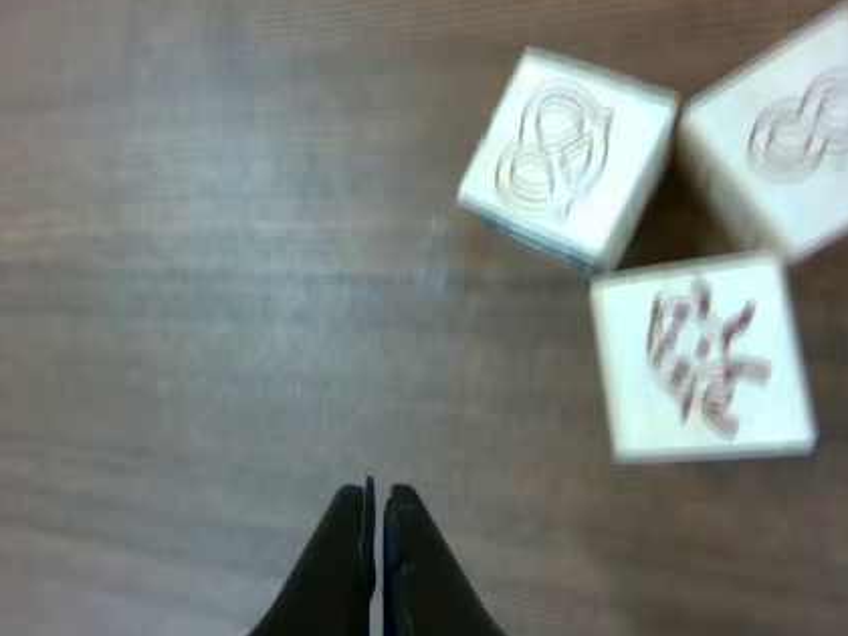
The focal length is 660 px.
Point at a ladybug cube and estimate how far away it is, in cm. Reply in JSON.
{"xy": [695, 330], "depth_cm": 10.6}
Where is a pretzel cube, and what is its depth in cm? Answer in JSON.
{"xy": [824, 134], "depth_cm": 10.3}
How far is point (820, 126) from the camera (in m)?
0.103
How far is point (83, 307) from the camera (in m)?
0.197
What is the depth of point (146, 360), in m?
0.185
